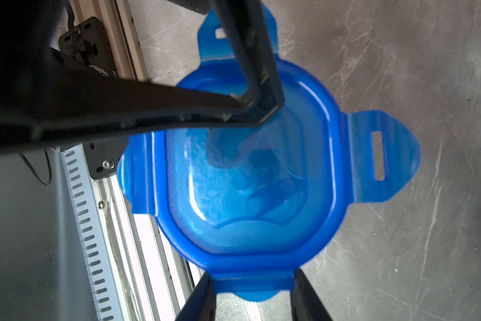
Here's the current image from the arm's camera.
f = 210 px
[request] To point my fingers straight at the blue lid @ x=248, y=194, up or down in my image?
[reply] up
